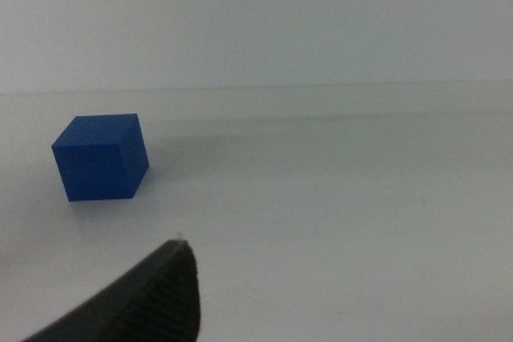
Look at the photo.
Q: is the blue cube over 5.8 inches wide
(Y/N)
A: N.
